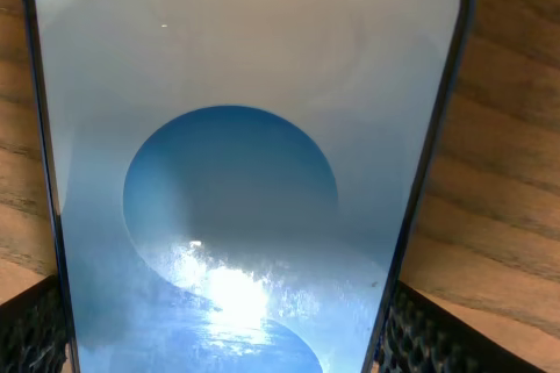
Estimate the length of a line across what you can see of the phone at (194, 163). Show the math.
Real size: about 7.8 cm
Endpoints: (44, 163), (428, 163)
Size in the image = 428 - 44 = 384 px
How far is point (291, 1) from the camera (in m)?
0.064
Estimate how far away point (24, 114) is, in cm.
8.0
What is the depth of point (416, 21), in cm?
6.4
